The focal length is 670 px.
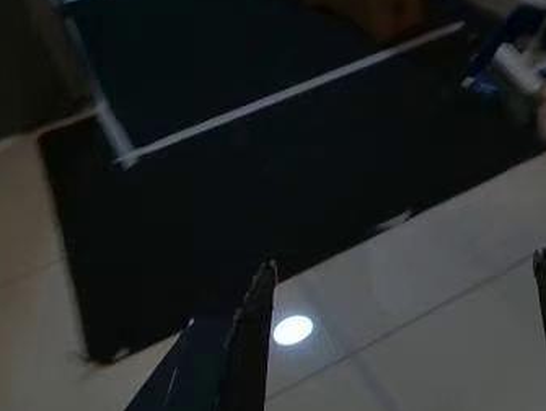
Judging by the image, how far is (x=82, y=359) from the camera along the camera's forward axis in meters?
1.138

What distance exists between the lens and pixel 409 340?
3.281 feet

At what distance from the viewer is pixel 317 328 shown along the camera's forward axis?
106.2 centimetres

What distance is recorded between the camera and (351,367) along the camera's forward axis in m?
0.992

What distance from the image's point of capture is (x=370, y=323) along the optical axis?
1.039 m

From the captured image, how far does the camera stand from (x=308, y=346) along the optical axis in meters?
1.039

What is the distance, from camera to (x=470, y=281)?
1.048 m

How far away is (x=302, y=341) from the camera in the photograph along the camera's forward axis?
3.446ft

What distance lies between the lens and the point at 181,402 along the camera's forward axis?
0.077m
